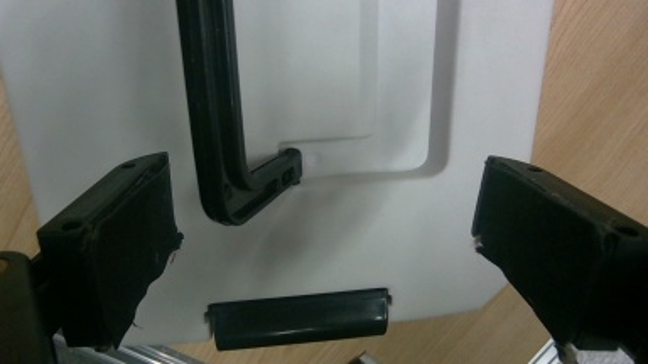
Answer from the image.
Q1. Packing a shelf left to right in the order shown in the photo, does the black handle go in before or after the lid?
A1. before

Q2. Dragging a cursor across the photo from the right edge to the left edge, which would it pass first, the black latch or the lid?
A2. the lid

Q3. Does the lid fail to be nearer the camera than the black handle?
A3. yes

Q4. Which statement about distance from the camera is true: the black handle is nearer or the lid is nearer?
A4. the black handle is nearer

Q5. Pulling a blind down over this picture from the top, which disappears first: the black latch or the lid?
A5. the lid

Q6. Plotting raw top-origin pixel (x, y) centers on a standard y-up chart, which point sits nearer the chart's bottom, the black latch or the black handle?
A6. the black handle

